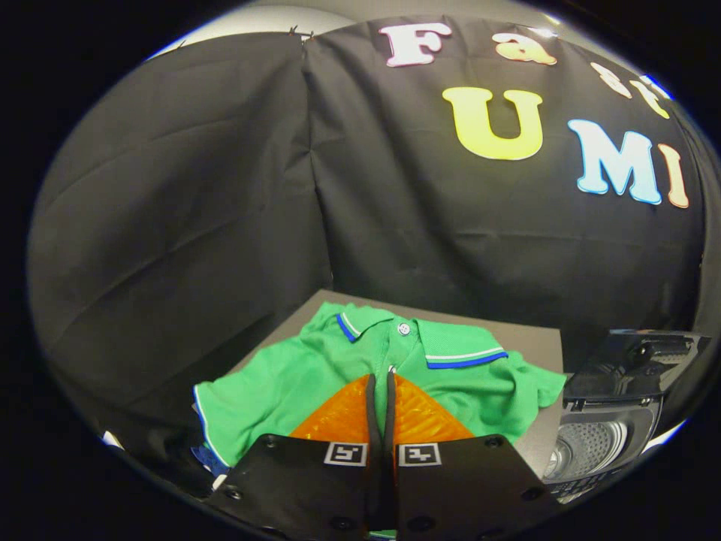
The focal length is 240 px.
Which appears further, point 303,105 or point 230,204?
point 303,105

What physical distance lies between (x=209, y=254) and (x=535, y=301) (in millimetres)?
1034

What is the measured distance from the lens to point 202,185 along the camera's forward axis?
0.460m

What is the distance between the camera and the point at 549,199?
21.21 inches

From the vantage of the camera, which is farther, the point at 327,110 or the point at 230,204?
the point at 327,110

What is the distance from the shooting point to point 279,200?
0.660 m

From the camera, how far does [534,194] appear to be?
0.558 m

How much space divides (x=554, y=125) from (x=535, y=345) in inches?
29.58

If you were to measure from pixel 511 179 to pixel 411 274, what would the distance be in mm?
509

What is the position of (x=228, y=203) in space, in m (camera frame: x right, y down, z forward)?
(-0.347, -0.198, 0.537)

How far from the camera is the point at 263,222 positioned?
0.636m

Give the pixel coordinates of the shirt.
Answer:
(351, 367)

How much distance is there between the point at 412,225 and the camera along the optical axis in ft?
2.515

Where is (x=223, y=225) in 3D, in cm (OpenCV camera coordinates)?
(-35.4, -13.2, 53.6)

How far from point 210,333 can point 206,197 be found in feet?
1.299

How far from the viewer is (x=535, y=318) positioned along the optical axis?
2.366 feet

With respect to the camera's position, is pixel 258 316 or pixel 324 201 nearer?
pixel 258 316

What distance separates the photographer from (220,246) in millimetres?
540
